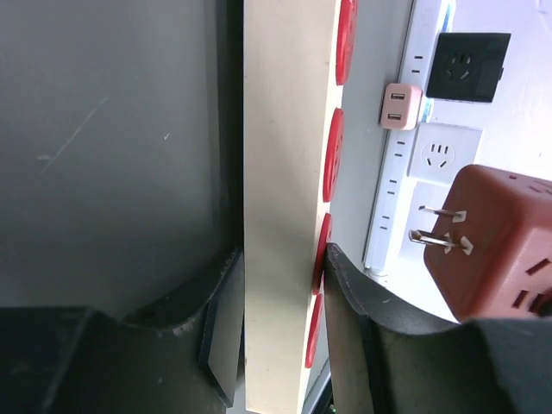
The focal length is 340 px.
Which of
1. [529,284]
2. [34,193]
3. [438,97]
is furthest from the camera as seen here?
[438,97]

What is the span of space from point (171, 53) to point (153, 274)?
0.068 meters

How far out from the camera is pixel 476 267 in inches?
5.06

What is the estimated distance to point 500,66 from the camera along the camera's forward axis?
0.983ft

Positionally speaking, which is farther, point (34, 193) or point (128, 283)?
point (128, 283)

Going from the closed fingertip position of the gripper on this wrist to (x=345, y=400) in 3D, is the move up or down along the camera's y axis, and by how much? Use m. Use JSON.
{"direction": "down", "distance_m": 0.031}

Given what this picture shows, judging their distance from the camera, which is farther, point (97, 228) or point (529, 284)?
point (529, 284)

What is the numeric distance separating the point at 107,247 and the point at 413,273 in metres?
0.614

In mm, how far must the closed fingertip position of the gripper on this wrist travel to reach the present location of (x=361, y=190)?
192

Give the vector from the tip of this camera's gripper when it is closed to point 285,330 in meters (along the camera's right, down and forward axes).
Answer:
(0.001, 0.036, 0.002)

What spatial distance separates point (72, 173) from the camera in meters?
0.078

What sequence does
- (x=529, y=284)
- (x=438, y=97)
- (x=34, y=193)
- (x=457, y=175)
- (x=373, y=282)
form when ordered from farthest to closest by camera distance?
1. (x=438, y=97)
2. (x=457, y=175)
3. (x=529, y=284)
4. (x=373, y=282)
5. (x=34, y=193)

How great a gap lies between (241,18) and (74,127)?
2.72 inches

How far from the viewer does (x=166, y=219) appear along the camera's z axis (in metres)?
0.108

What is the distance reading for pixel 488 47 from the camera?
0.300m

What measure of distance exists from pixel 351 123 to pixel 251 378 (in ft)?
0.588

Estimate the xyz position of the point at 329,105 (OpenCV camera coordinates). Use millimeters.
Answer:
(17, -34, 113)

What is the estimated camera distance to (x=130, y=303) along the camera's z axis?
0.104 meters

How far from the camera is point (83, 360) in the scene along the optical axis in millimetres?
36

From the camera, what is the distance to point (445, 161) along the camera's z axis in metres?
0.339

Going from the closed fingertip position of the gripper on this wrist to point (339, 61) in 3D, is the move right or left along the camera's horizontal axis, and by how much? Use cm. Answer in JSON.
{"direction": "right", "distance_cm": 1.9}

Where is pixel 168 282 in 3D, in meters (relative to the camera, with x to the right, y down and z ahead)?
(-0.039, 0.026, 0.117)

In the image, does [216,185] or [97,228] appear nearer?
[97,228]

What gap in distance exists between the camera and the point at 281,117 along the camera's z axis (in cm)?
10.9

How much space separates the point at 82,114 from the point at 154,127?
21 millimetres

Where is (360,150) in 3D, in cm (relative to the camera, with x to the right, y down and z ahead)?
(6.8, -4.8, 28.4)

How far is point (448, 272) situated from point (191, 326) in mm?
123
